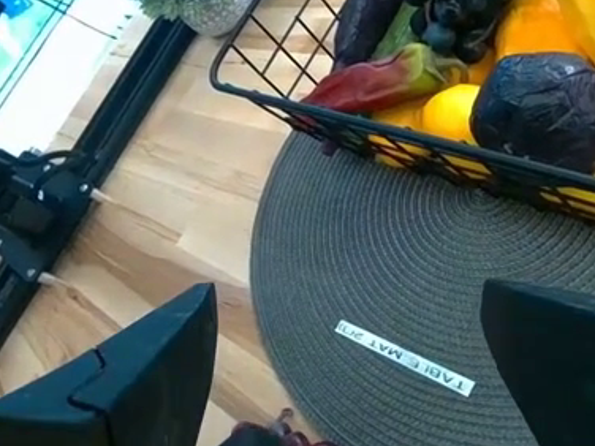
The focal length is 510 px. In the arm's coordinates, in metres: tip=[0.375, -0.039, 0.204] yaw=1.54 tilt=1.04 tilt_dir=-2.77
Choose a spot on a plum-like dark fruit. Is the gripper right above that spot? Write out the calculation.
Plum-like dark fruit: pixel (545, 108)
Where the gripper would land: (557, 435)
Offset right in the picture ≈ 0.045 m, after correcting for the viewing angle (in raw pixels, the point is left of the landing spot)
Offset up in the picture ≈ 0.109 m
Picture right, in the arm's axes = (cos(yaw), sin(yaw)) = (cos(1.54), sin(1.54)) = (0.031, 1.000)
Picture up, in the arm's axes = (-sin(yaw), cos(yaw)) = (-1.000, 0.031)
Move = offset right · picture right + offset up · picture up = 0.045 · (0.031, 1.000) + 0.109 · (-1.000, 0.031) = (-0.108, 0.048) m
Goal = tip + move = (0.375, -0.039) + (-0.108, 0.048) = (0.267, 0.009) m
Length of the move = √((-0.108)² + 0.048²) = 0.118 m
Lined up (within 0.02 m)? 0.118 ≥ 0.02, so no
